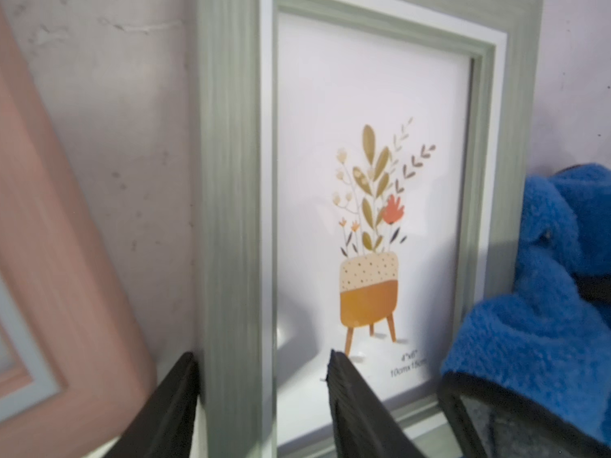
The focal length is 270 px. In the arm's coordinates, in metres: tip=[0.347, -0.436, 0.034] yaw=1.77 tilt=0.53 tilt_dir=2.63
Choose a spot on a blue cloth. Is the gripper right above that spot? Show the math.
Blue cloth: pixel (539, 342)
Where the gripper would land: (269, 366)
Offset right in the image: about 0.092 m
Offset up in the image: about 0.006 m
Image right, in the arm's axes = (cos(yaw), sin(yaw)) = (cos(1.77), sin(1.77)) = (-0.198, 0.980)
Image up, in the arm's axes = (-sin(yaw), cos(yaw)) = (-0.980, -0.198)
Move = offset right * image right + offset up * image up = 0.092 * (-0.198, 0.980) + 0.006 * (-0.980, -0.198) = (-0.024, 0.089) m
Goal = tip + move = (0.347, -0.436) + (-0.024, 0.089) = (0.323, -0.347) m
Distance to move = sqrt((-0.024)^2 + 0.089^2) = 0.092 m
Lined up (within 0.02 m)? 0.092 >= 0.02, so no
